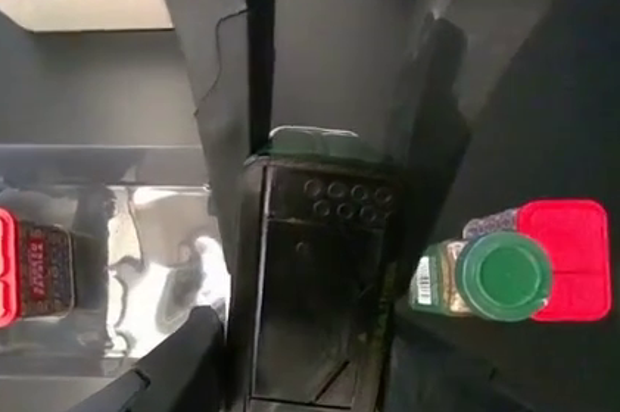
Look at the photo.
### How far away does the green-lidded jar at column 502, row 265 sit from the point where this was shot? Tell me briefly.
The distance from the camera to the green-lidded jar at column 502, row 265 is 0.218m.

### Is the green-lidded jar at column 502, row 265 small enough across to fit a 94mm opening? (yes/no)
Yes.

